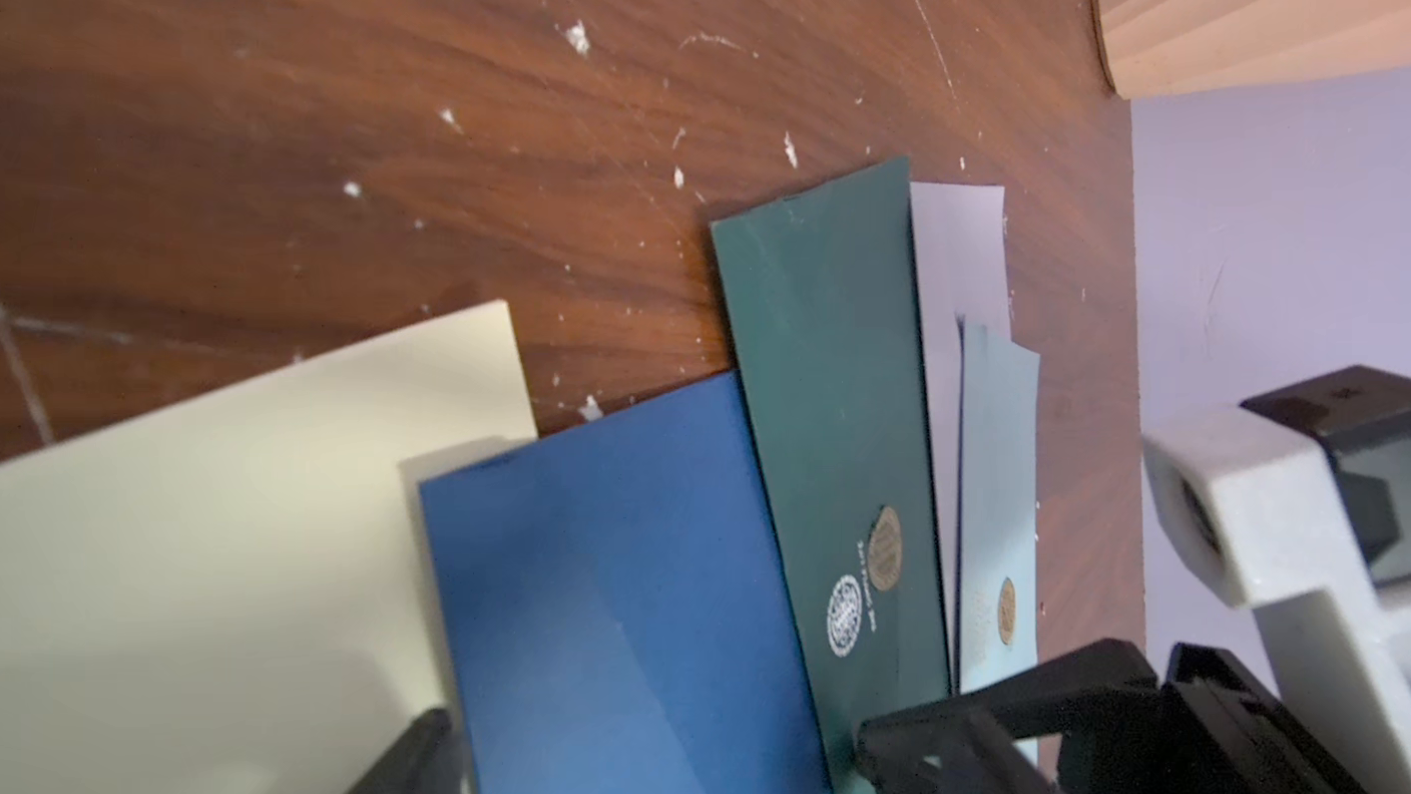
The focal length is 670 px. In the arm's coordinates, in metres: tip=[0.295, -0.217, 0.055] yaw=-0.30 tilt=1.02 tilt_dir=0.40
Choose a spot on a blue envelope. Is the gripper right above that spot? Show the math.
Blue envelope: pixel (617, 624)
Spot straight below the gripper: (555, 674)
Error right in the image: about 0.014 m
Error up in the image: about 0.004 m
Image right, in the arm's axes = (cos(yaw), sin(yaw)) = (cos(-0.30), sin(-0.30)) = (0.955, -0.296)
Image up, in the arm's axes = (-sin(yaw), cos(yaw)) = (0.296, 0.955)
Move = error right * image right + error up * image up = 0.014 * (0.955, -0.296) + 0.004 * (0.296, 0.955) = (0.015, 0.000) m
Target = tip + move = (0.295, -0.217) + (0.015, 0.000) = (0.310, -0.217) m
Length of the move = sqrt(0.015^2 + 0.000^2) = 0.015 m
Lined up (within 0.02 m)? 0.015 < 0.02, so yes
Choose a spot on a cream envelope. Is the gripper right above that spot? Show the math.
Cream envelope: pixel (96, 624)
Spot straight below the gripper: (555, 674)
Error right in the image: about -0.061 m
Error up in the image: about 0.020 m
Image right, in the arm's axes = (cos(yaw), sin(yaw)) = (cos(-0.30), sin(-0.30)) = (0.955, -0.296)
Image up, in the arm's axes = (-sin(yaw), cos(yaw)) = (0.296, 0.955)
Move = error right * image right + error up * image up = -0.061 * (0.955, -0.296) + 0.020 * (0.296, 0.955) = (-0.052, 0.037) m
Target = tip + move = (0.295, -0.217) + (-0.052, 0.037) = (0.243, -0.180) m
Length of the move = sqrt((-0.052)^2 + 0.037^2) = 0.064 m
Lined up (within 0.02 m)? 0.064 >= 0.02, so no
